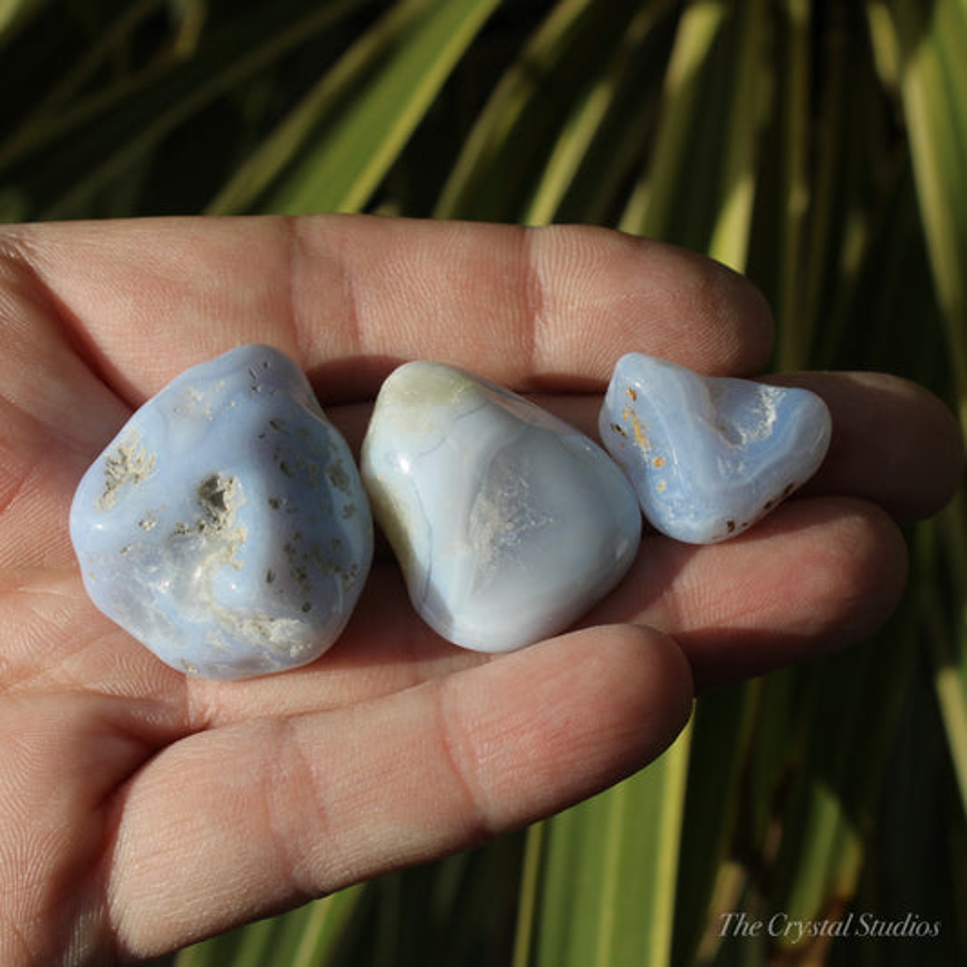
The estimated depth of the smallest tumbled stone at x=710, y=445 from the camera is 18 centimetres.
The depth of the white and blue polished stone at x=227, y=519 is 17 centimetres.
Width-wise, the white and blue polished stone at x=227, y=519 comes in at 3 centimetres.
